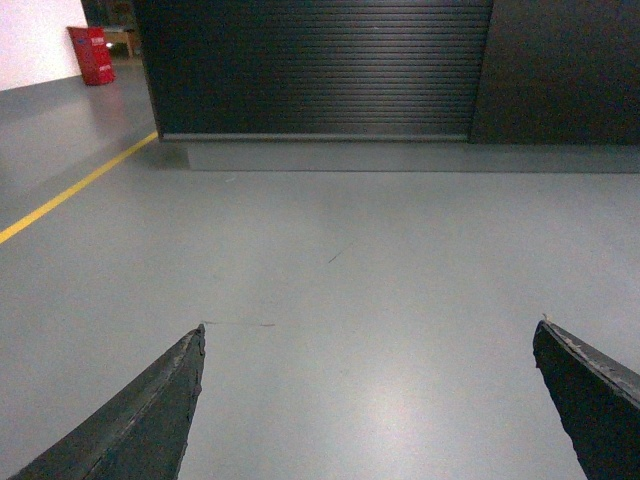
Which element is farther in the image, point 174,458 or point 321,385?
point 321,385

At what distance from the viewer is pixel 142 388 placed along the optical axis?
0.077 meters

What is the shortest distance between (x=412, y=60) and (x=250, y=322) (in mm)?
1242

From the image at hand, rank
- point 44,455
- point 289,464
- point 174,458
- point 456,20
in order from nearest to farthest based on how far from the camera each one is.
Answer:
point 44,455 → point 174,458 → point 289,464 → point 456,20

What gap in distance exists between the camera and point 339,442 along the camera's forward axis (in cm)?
71.8

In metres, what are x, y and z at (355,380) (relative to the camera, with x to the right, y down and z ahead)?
(0.058, 0.276, 0.830)

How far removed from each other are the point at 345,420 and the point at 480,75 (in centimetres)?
152.0

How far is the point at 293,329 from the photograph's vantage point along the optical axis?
95.3 cm

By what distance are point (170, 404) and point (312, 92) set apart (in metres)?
1.707

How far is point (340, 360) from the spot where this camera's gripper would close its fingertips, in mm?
806

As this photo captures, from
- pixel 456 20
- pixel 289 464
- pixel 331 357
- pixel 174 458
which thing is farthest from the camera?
pixel 456 20

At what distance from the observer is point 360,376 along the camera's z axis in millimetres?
838

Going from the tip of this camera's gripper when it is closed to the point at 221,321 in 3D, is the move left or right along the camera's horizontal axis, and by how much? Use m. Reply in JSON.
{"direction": "left", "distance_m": 0.266}

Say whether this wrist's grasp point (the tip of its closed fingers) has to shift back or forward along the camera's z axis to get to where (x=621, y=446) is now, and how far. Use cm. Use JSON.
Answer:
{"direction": "back", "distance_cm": 3.0}

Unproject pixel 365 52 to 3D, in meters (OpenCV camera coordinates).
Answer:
(0.151, -0.778, 1.598)

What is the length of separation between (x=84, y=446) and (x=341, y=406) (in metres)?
0.772

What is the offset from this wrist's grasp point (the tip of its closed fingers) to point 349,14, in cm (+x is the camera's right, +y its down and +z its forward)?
(7.5, -91.7, 143.4)

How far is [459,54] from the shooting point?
158.1 centimetres

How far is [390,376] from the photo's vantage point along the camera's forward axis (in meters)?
0.835

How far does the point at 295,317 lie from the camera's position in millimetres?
987

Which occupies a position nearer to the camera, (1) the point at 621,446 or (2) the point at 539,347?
(1) the point at 621,446

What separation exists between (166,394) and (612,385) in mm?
85

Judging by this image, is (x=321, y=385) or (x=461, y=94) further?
(x=461, y=94)

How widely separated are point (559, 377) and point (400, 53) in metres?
1.728

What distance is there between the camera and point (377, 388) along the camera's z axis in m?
0.812

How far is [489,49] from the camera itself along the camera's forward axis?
1.604 metres

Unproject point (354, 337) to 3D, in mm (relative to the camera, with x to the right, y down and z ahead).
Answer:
(63, 209, 930)
